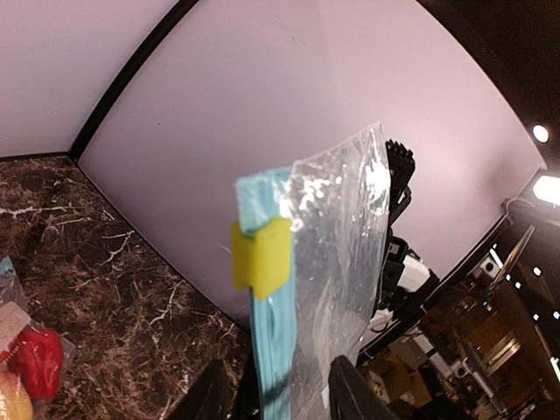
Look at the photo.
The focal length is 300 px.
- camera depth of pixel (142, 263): 0.631 m
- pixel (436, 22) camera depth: 0.588 m
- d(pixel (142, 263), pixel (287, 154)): 0.422 m
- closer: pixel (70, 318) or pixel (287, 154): pixel (70, 318)
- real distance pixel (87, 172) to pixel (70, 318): 0.532 m
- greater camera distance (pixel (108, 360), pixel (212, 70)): pixel (212, 70)
